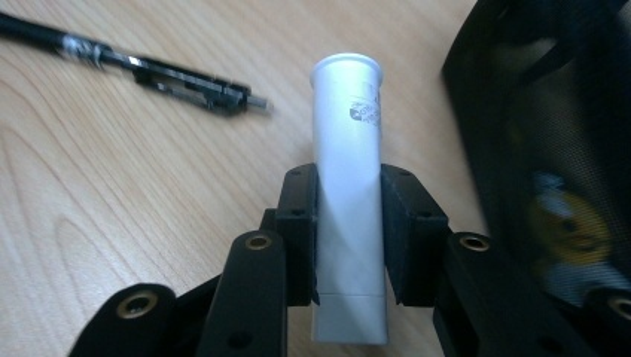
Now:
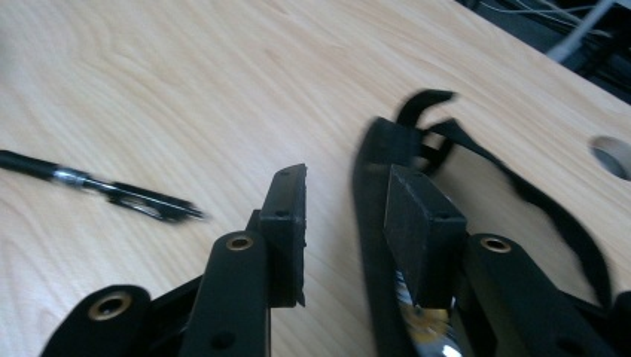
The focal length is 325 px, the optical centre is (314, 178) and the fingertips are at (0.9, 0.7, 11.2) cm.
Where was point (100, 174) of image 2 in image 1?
[121, 46]
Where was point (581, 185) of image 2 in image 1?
out of view
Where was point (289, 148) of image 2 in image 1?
[368, 30]
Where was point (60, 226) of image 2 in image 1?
[74, 113]
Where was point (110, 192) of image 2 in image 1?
[137, 71]
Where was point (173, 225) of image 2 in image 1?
[224, 117]
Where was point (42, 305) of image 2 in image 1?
[58, 211]
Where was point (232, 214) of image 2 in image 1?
[302, 108]
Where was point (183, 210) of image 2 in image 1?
[237, 97]
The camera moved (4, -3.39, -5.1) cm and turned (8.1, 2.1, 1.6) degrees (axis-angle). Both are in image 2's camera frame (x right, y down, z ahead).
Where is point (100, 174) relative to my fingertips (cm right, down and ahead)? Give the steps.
Match in image 1: (121, 46)
Lens distortion: small
With the camera's turn undone = (121, 46) rotated by (-8.1, -2.1, -1.6) degrees = (111, 100)
Disparity in y = 100 − 174 = -74 px
Pixels from centre = 100 − 178 = -78 px
Depth = (focal length × move down − pixels from centre × move ahead) / disparity = (325 × (-3.39) − (-78) × (-5.1)) / (-74) = (-1101.75 − 397.8) / (-74) = -1499.55 / (-74) = 20.3 cm
Right of the camera = (x − centre x) × depth / focal length = (100 − 314) × 20.3 / 325 = -13.4 cm
Down from the camera = (y − centre y) × depth / focal length = (174 − 178) × 20.3 / 325 = -0.2 cm
From the fingertips = (right, down, depth) − fingertips = (-13.4, -0.2, 20.3) − (0.9, 0.7, 11.2) = (-14.3, -0.9, 9.1) cm
Would closing now pinch that exact spot? no
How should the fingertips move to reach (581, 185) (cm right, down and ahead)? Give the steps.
Match in image 1: out of view, so can't triangulate
Estimated depth ≈ 25.8 cm
Right of the camera ≈ 21.4 cm
Down from the camera ≈ 0.6 cm
From the fingertips = (right, down, depth) − fingertips = (21.4, 0.6, 25.8) − (0.9, 0.7, 11.2) = (20.5, -0.1, 14.6) cm
Would closing now pinch that exact spot? no
